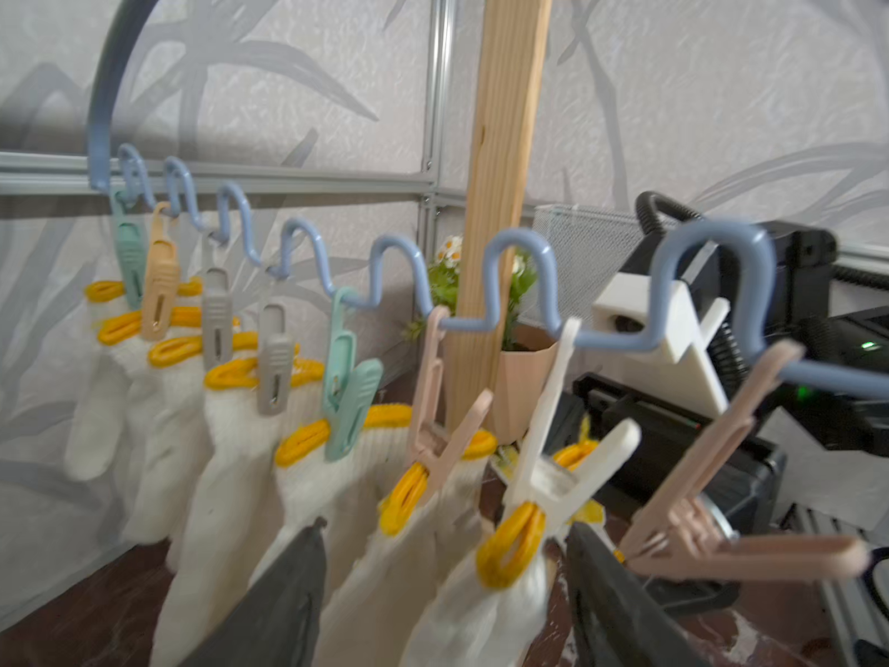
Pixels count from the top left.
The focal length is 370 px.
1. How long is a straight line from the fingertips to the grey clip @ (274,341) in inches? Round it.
It measures 5 inches.
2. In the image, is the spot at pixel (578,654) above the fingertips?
No.
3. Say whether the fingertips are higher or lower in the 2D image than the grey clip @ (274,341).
The fingertips are lower in the 2D image.
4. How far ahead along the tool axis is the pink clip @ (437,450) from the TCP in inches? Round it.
The pink clip @ (437,450) is 2 inches ahead.
